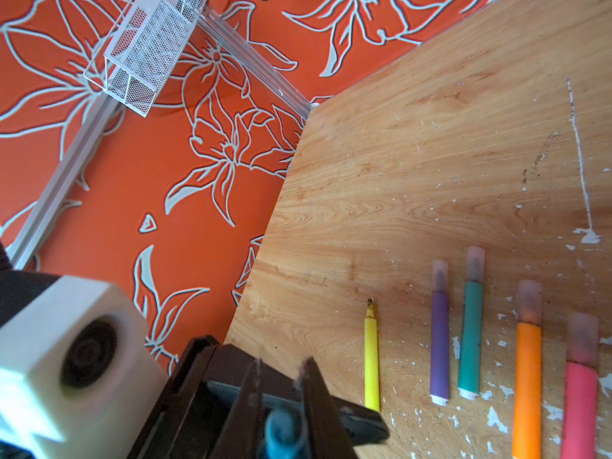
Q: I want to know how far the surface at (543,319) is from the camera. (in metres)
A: 0.243 metres or so.
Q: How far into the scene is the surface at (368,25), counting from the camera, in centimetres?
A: Its depth is about 54.2 centimetres.
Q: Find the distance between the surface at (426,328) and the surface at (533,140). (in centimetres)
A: The distance is about 22.2 centimetres.
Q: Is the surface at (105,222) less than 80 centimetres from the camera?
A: Yes.
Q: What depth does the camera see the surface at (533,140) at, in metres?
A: Roughly 0.304 metres.
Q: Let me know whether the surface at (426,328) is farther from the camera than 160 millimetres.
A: Yes.
